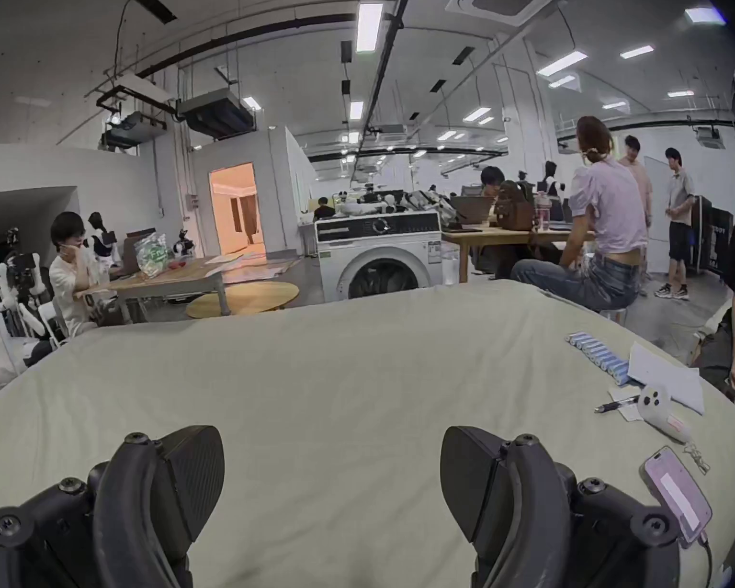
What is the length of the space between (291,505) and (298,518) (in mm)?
20

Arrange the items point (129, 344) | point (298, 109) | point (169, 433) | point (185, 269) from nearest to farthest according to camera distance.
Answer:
point (169, 433) < point (129, 344) < point (185, 269) < point (298, 109)

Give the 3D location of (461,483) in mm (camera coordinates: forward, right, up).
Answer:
(82, 38, -69)

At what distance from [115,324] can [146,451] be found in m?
1.827

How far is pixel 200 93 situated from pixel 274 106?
7.266 ft

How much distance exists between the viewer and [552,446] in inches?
10.83

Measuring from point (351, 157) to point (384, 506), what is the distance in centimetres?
799.8

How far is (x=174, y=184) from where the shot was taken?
14.782ft

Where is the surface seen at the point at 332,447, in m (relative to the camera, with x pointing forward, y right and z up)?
(0.326, -0.043, -0.207)

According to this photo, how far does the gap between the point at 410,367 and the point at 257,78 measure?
8149 millimetres

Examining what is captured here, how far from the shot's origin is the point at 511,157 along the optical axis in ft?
18.108

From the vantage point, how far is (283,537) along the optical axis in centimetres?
19.5

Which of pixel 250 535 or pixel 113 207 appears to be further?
pixel 113 207

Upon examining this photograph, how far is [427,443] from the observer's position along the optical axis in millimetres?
324

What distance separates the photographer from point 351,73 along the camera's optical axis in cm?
604.2

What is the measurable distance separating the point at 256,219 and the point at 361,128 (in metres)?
4.042

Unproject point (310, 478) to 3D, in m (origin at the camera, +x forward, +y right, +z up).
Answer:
(0.277, -0.064, -0.225)

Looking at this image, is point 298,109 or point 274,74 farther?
point 298,109

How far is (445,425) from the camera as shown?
35.2cm

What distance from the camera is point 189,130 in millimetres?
4692

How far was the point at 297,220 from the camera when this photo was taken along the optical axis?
19.275ft

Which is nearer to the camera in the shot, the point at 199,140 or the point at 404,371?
the point at 404,371

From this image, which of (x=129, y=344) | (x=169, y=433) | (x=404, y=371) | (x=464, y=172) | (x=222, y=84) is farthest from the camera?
(x=464, y=172)
